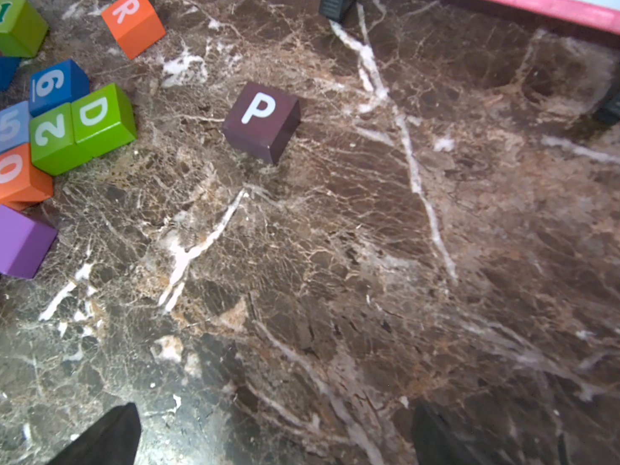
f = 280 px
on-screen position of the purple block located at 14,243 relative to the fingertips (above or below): above
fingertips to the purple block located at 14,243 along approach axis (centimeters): 7.7
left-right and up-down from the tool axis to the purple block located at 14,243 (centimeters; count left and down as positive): (+13.9, -2.7)
